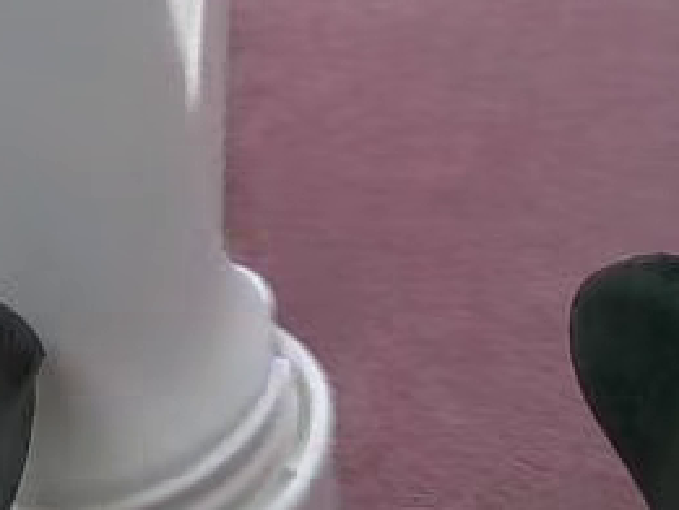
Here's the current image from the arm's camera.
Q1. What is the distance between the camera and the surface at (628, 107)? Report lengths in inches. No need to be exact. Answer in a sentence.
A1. The camera is 11 inches from the surface at (628, 107).

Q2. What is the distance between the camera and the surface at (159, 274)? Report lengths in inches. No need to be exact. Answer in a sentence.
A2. The camera is 4 inches from the surface at (159, 274).

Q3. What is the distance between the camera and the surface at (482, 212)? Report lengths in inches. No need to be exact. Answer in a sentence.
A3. The camera is 9 inches from the surface at (482, 212).

